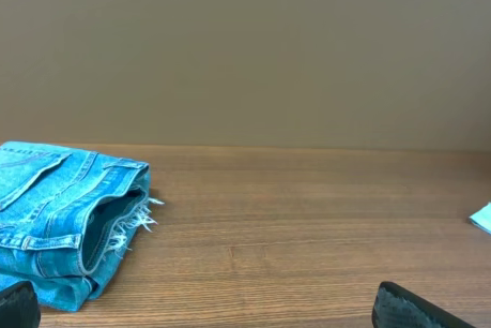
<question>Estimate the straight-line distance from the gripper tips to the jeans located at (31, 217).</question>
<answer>approximately 28.4cm</answer>
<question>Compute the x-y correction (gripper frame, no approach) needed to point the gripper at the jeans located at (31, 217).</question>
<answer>left: 16.7cm, then down: 10.5cm</answer>
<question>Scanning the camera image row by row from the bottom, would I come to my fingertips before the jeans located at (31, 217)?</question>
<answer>yes</answer>
